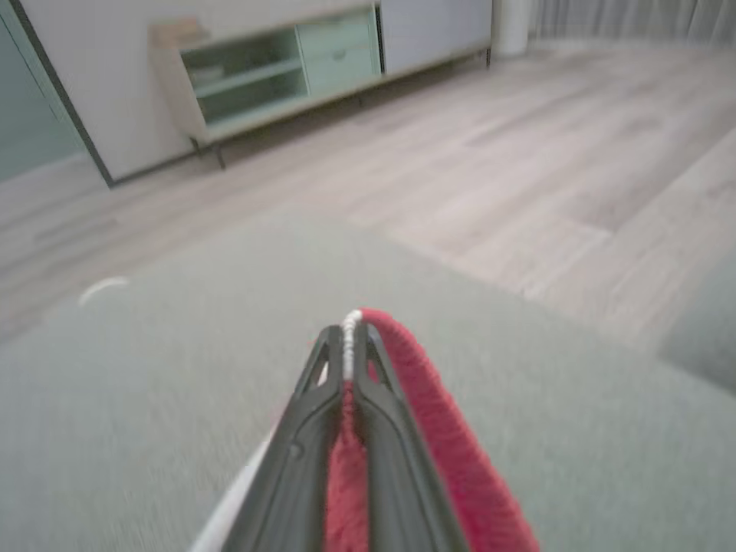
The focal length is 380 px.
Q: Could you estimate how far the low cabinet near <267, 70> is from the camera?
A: 177.7 centimetres
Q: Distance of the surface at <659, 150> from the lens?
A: 130.7 centimetres
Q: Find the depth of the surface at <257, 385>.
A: 23.2 centimetres
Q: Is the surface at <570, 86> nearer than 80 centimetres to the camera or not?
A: no
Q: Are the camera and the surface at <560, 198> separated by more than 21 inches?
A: yes
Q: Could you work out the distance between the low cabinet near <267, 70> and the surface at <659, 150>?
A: 158.7 centimetres
